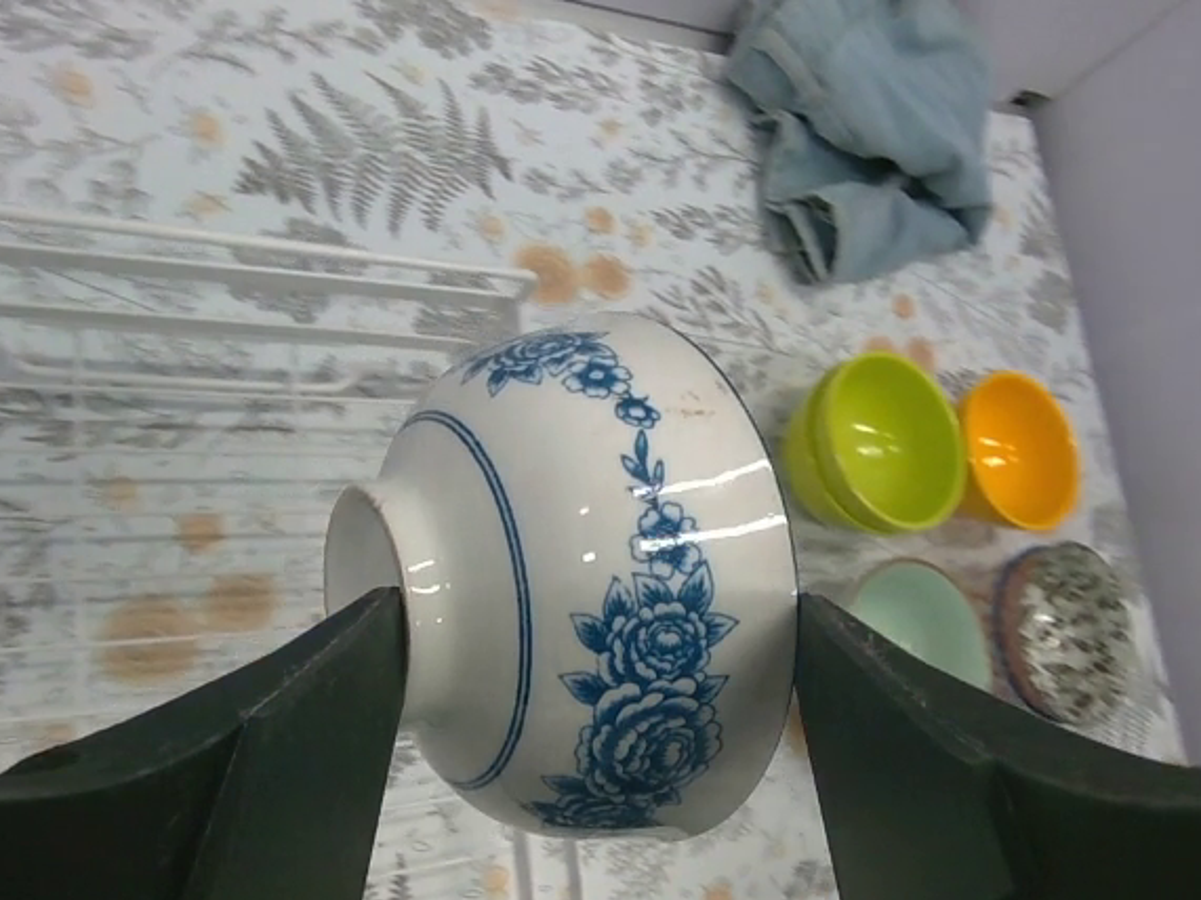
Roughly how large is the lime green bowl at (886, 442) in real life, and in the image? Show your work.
Real span ≈ 10.8 cm
Edges: (859, 358), (915, 528)
Apparent span = √((915 - 859)² + (528 - 358)²) = 179 px
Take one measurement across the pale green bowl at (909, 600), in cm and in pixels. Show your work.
Real span ≈ 9.0 cm
Edges: (869, 574), (988, 654)
Apparent span = √((988 - 869)² + (654 - 574)²) = 143 px
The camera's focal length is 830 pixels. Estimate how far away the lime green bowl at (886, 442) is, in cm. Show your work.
Distance = focal length · real span / apparent span = 830 · 10.8 / 179 = 50.1 cm
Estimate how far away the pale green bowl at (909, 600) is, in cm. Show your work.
Distance = focal length · real span / apparent span = 830 · 9.0 / 143 = 52.2 cm
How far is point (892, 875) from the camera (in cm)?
9.6
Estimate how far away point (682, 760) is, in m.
0.137
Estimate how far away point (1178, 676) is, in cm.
69.2
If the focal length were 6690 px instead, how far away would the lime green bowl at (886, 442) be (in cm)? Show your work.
Distance = focal length · real span / apparent span = 6690 · 10.8 / 179 = 403.6 cm
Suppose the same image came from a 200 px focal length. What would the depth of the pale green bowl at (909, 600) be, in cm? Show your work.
Distance = focal length · real span / apparent span = 200 · 9.0 / 143 = 12.6 cm
